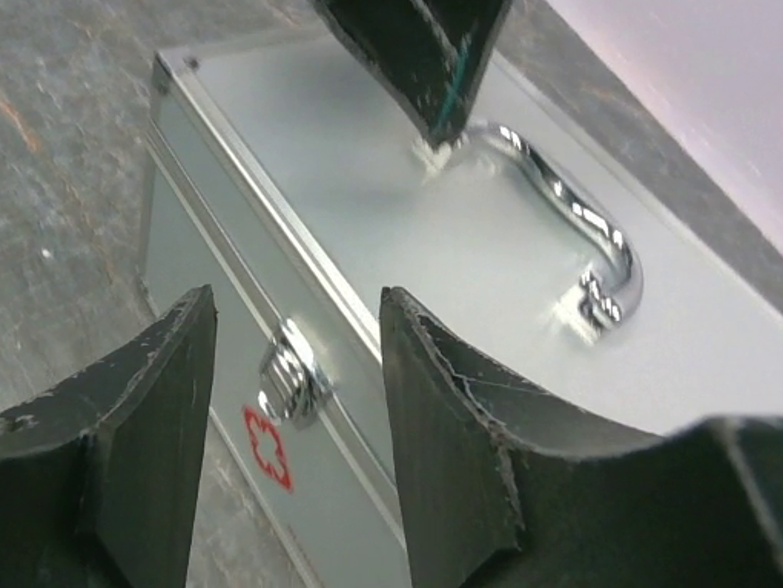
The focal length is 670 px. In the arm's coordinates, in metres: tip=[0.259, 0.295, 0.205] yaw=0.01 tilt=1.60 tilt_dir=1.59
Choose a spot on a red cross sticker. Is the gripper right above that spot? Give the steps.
Red cross sticker: at (272, 452)
Going straight down, the gripper lands at: (188, 544)
Error right in the picture ≈ 0.026 m
Error up in the picture ≈ 0.026 m
Picture right, in the arm's axes = (cos(yaw), sin(yaw)) = (cos(0.01), sin(0.01)) = (1.000, 0.010)
Picture up, in the arm's axes = (-sin(yaw), cos(yaw)) = (-0.010, 1.000)
Move = error right · picture right + error up · picture up = 0.026 · (1.000, 0.010) + 0.026 · (-0.010, 1.000) = (0.026, 0.026) m
New position = tip + move = (0.259, 0.295) + (0.026, 0.026) = (0.285, 0.321) m
Length of the move = √(0.026² + 0.026²) = 0.037 m
Lined up (within 0.02 m)? 0.037 ≥ 0.02, so no
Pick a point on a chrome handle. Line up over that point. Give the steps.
Chrome handle: at (611, 298)
Going straight down, the gripper lands at: (188, 544)
Error right in the picture ≈ 0.112 m
Error up in the picture ≈ 0.039 m
Picture right, in the arm's axes = (cos(yaw), sin(yaw)) = (cos(0.01), sin(0.01)) = (1.000, 0.010)
Picture up, in the arm's axes = (-sin(yaw), cos(yaw)) = (-0.010, 1.000)
Move = error right · picture right + error up · picture up = 0.112 · (1.000, 0.010) + 0.039 · (-0.010, 1.000) = (0.112, 0.040) m
New position = tip + move = (0.259, 0.295) + (0.112, 0.040) = (0.371, 0.335) m
Length of the move = √(0.112² + 0.040²) = 0.119 m
Already lined up (within 0.02 m)? 0.119 ≥ 0.02, so no
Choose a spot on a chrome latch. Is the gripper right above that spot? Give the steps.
Chrome latch: at (295, 387)
Going straight down, the gripper lands at: (188, 544)
Error right in the picture ≈ 0.018 m
Error up in the picture ≈ 0.019 m
Picture right, in the arm's axes = (cos(yaw), sin(yaw)) = (cos(0.01), sin(0.01)) = (1.000, 0.010)
Picture up, in the arm's axes = (-sin(yaw), cos(yaw)) = (-0.010, 1.000)
Move = error right · picture right + error up · picture up = 0.018 · (1.000, 0.010) + 0.019 · (-0.010, 1.000) = (0.018, 0.019) m
New position = tip + move = (0.259, 0.295) + (0.018, 0.019) = (0.277, 0.314) m
Length of the move = √(0.018² + 0.019²) = 0.026 m
Lined up (within 0.02 m)? 0.026 ≥ 0.02, so no
